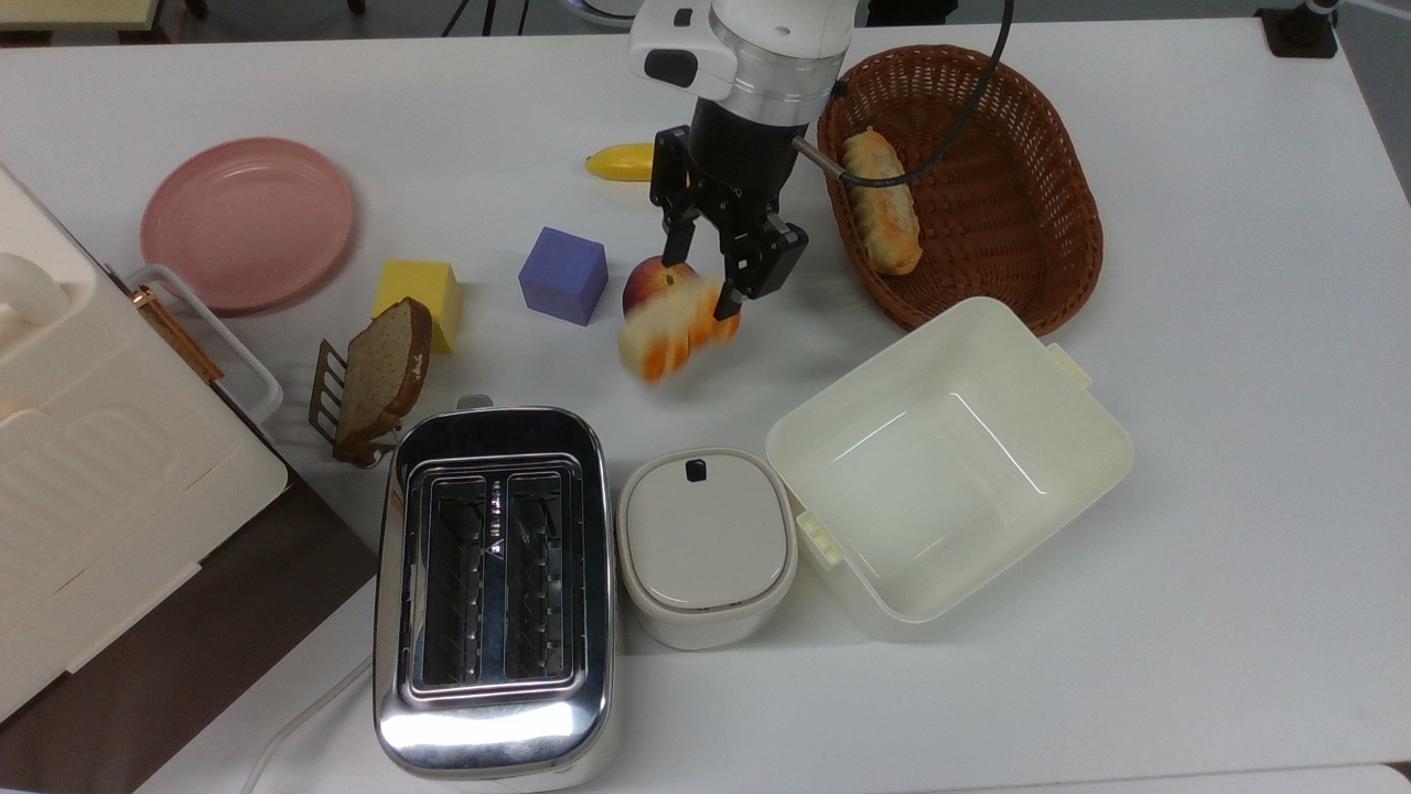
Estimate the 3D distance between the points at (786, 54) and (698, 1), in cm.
8.4
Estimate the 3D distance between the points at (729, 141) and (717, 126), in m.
0.012
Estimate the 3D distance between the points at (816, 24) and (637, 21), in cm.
11.5
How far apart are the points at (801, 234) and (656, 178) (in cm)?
13.2
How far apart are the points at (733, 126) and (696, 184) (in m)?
0.078
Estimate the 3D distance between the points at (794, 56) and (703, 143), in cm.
9.3
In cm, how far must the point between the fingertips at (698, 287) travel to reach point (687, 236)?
4.0
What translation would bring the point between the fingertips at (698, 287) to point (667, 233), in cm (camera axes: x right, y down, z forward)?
-2.3, -4.0, -1.4
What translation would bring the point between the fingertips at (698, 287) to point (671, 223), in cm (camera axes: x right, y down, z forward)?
-2.0, -4.6, -2.3
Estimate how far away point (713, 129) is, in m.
0.629
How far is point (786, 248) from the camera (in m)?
0.663
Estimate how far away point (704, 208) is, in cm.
70.6
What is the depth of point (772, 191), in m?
0.659
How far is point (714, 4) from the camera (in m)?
0.588
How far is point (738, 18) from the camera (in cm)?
57.0
